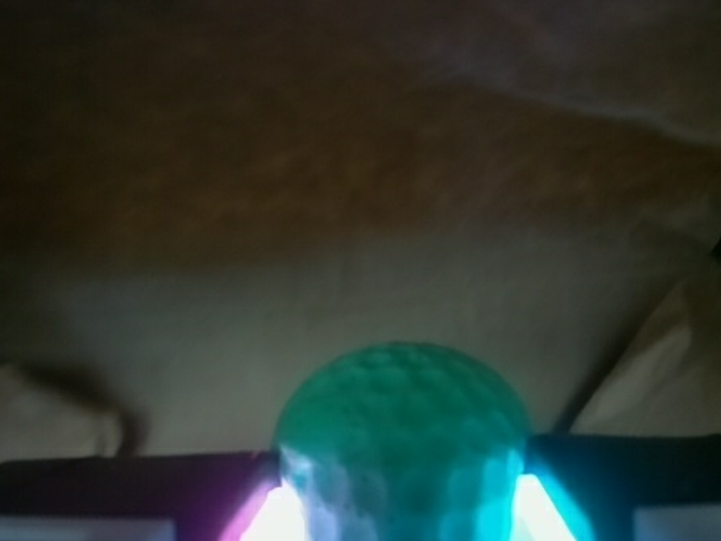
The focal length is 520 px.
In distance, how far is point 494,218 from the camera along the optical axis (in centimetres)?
11.1

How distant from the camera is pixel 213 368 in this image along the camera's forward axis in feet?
0.377

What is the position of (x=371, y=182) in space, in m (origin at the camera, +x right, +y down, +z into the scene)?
(0.002, -0.018, 0.105)

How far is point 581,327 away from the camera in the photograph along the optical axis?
115 mm

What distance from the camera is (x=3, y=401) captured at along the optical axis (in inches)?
4.10

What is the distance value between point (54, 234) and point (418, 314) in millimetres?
77

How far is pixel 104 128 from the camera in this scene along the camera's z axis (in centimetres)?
9.2

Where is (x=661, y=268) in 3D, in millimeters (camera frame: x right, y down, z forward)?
(68, -1, 114)

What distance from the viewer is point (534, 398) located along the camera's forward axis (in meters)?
0.116

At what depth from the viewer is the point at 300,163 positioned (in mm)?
101

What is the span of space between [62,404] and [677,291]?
13.5cm

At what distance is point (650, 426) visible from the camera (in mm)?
108

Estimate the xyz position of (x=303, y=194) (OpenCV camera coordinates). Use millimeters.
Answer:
(-11, -15, 105)

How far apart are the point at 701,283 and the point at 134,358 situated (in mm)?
128

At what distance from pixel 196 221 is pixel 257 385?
38 mm

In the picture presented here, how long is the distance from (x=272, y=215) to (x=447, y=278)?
1.60 inches

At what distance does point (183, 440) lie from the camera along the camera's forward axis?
0.367ft

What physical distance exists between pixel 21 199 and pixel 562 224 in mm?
108
